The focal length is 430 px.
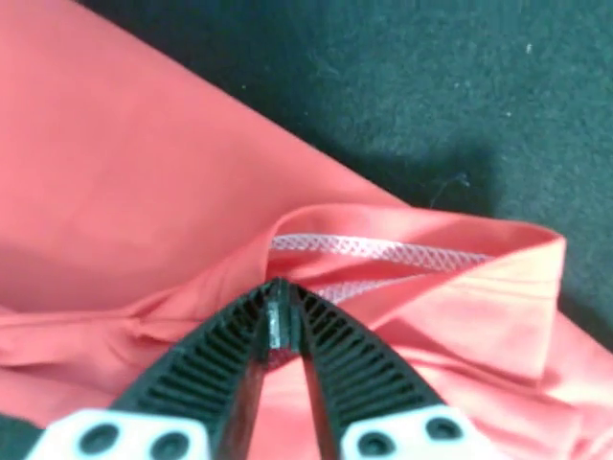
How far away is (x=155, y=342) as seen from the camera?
13.3 cm

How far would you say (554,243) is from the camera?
121mm

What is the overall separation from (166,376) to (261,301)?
3.6cm

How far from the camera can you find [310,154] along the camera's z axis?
133 millimetres

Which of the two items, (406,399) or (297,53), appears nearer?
(406,399)

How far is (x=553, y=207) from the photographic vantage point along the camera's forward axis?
0.141 metres

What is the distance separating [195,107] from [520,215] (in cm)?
10.9

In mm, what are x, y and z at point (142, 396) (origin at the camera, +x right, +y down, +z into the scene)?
(-30, 33, 83)

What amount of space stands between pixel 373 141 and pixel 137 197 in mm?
77

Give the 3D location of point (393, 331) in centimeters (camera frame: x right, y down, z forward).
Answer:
(2.7, 3.2, 13.0)

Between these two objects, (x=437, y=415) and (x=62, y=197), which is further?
(x=62, y=197)

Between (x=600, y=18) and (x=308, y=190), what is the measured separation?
0.337ft

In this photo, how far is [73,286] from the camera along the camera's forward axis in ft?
0.455

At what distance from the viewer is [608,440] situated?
133mm

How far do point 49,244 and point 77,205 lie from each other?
0.051ft

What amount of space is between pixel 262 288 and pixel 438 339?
55 mm

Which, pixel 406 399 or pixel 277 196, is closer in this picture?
pixel 406 399

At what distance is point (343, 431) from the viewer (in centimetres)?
7.8

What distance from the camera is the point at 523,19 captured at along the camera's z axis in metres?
0.132

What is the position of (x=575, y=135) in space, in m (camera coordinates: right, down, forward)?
(0.086, -0.028, 0.137)

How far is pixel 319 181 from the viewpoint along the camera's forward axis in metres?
0.133
